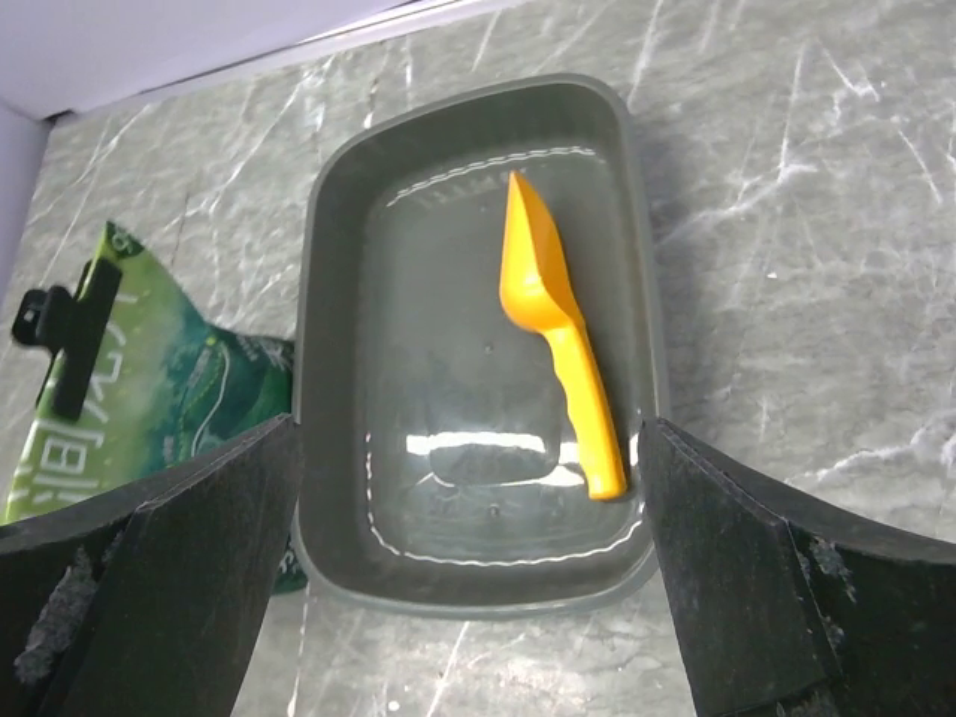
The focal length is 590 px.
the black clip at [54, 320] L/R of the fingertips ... Left.
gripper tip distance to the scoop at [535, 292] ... 23.8cm.
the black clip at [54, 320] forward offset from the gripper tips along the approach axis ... 13.6cm.
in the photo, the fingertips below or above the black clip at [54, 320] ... Below.
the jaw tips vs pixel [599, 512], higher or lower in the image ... Higher.
